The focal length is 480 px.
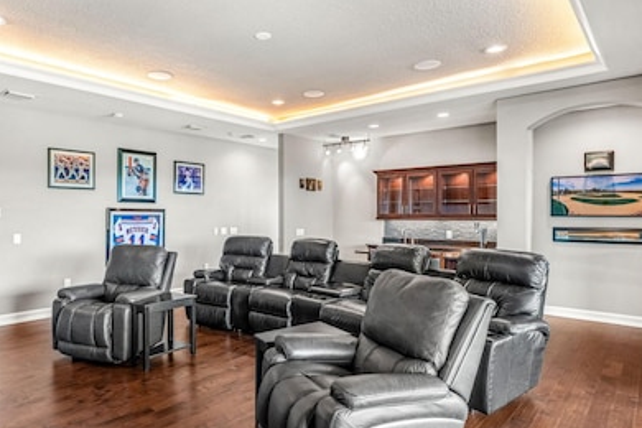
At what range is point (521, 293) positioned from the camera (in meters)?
3.72

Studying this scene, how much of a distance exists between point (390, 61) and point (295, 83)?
117 cm

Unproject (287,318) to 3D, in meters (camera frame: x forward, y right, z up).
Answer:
(4.84, -0.36, -1.06)

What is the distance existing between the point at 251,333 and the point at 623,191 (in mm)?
4560

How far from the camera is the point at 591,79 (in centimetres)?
496

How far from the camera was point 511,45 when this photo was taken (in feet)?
14.9

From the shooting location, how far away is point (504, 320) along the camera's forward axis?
11.4 feet

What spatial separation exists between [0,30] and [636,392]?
5656mm

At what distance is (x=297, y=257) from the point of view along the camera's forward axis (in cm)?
567

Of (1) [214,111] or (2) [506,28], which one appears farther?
(1) [214,111]

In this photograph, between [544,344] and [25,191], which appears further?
[25,191]

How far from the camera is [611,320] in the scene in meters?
6.10

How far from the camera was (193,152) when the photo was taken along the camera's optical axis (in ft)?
24.9

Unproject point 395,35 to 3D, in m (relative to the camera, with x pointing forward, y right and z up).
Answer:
(4.12, 0.60, 1.49)

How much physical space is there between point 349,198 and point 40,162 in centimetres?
540

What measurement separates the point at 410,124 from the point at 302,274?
3.15 metres

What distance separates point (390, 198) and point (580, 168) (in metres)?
3.04

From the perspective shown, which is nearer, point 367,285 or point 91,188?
point 367,285

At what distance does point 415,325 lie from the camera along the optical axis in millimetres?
2404

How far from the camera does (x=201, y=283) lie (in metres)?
5.42

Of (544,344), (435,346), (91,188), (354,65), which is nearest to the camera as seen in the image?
(435,346)

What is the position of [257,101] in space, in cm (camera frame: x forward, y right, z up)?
(637, -87, 151)

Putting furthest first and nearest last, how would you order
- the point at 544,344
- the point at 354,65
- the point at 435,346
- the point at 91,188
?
the point at 91,188 → the point at 354,65 → the point at 544,344 → the point at 435,346
